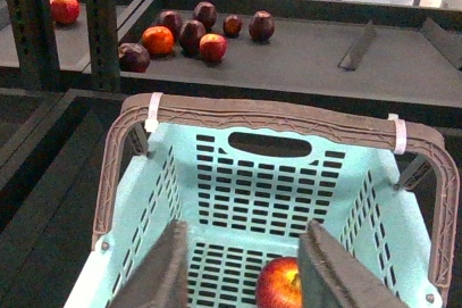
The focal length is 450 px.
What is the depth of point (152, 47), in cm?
123.5
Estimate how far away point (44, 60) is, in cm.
90.4
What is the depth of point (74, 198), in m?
0.724
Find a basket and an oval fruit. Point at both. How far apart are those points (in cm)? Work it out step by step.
Basket: at (248, 204), depth: about 63.4 cm
Oval fruit: at (157, 36), depth: about 122.9 cm
Offset in the image plane: about 40.9 cm
Depth offset = 122.9 - 63.4 = 59.5 cm
Straight-line distance = sqrt(offset in the image plane^2 + depth offset^2) = sqrt(40.9^2 + 59.5^2) = 72.2 cm
